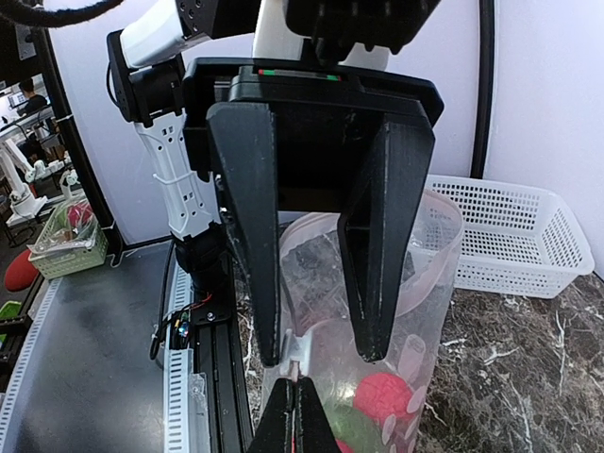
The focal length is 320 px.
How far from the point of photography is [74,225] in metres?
0.715

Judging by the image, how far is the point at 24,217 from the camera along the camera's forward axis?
0.923 metres

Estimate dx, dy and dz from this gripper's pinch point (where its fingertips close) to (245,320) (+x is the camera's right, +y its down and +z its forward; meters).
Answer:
(-0.080, 0.105, 0.436)

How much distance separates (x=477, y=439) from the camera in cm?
30.2

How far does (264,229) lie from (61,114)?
0.699 meters

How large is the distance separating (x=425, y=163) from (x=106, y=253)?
0.811 meters

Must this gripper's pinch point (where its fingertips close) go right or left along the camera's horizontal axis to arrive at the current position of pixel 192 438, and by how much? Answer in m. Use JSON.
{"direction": "left", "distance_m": 0.136}

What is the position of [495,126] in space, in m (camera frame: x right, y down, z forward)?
(0.550, -0.272, 0.731)

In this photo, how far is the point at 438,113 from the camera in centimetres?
11.6

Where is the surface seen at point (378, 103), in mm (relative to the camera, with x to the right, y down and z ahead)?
(29, -42, 101)

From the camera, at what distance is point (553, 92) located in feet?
1.662

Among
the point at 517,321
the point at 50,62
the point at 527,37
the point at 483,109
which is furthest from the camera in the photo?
the point at 483,109

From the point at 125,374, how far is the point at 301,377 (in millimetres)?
495

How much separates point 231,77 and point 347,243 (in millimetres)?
79

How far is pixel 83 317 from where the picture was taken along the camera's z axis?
1.849 feet

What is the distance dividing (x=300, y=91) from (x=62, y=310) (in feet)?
2.449

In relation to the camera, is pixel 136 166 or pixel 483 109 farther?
pixel 483 109

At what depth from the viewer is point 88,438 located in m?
0.349

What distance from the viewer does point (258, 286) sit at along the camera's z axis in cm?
8.7

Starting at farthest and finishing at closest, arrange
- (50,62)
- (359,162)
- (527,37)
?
1. (527,37)
2. (50,62)
3. (359,162)

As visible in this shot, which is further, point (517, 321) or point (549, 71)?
point (549, 71)

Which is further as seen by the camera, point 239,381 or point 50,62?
point 50,62

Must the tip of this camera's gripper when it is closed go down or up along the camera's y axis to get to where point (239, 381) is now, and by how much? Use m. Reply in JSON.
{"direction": "down", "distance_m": 0.174}

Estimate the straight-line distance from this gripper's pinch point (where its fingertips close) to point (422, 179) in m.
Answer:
0.079

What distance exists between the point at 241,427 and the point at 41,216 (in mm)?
1104

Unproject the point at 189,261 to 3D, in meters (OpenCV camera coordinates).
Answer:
(-0.171, 0.057, 0.513)

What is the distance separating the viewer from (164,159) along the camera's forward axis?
416mm
